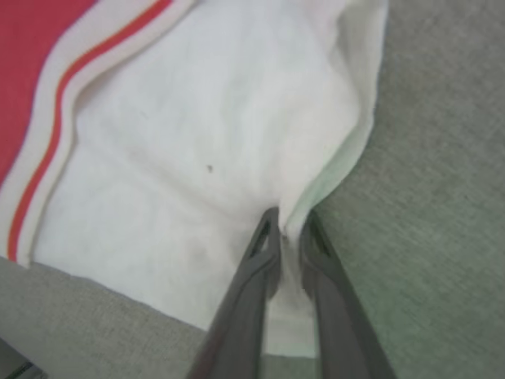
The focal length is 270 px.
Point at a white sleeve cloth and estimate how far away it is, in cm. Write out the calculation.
Location: (225, 122)
Opposite edges: (93, 82), (338, 182)
Size in the image = √((338 - 93)² + (182 - 82)²) = 265 px
Physical size ≈ 9.4 cm
Depth = focal length · physical size / size in the image = 270 · 9.4 / 265 = 9.6 cm
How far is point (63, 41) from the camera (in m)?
0.093
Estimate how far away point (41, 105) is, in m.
0.099
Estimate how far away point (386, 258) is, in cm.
8.9
